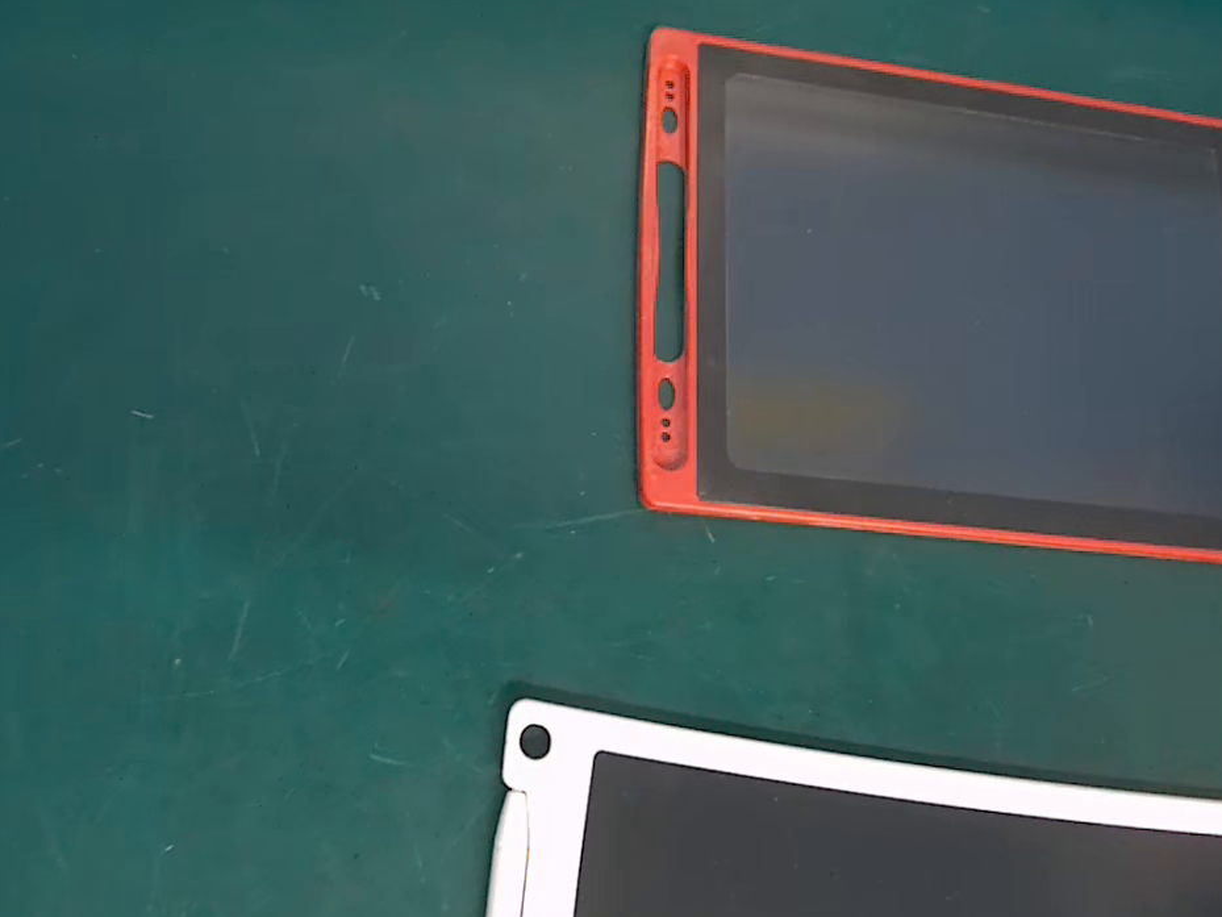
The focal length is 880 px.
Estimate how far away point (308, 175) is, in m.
0.25
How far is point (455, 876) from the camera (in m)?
0.21
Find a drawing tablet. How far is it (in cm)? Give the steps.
Pixel: (980, 300)
Edges: (981, 538), (1023, 89)
Size in the image = √((1023 − 981)² + (538 − 89)²) = 451 px
True size ≈ 14.4 cm
Depth = focal length × true size / size in the image = 880 × 14.4 / 451 = 28.1 cm
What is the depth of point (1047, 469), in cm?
25.9
